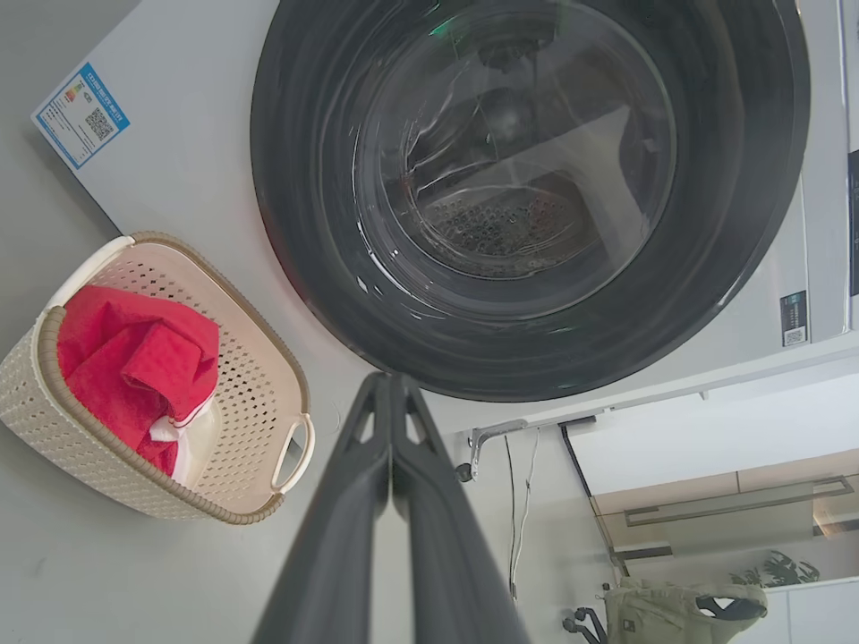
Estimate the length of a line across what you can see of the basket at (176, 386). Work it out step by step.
True size: about 22.8 cm
Edges: (97, 489), (244, 300)
Size in the image = sqrt((244 - 97)^2 + (489 - 300)^2) = 239 px
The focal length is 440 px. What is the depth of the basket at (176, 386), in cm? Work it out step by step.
Depth = focal length * true size / size in the image = 440 * 22.8 / 239 = 42.0 cm
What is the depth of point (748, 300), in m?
0.419
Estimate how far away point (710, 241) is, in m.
0.368
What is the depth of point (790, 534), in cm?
332.1
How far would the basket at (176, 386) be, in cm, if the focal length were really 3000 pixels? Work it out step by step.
Depth = focal length * true size / size in the image = 3000 * 22.8 / 239 = 286.2 cm
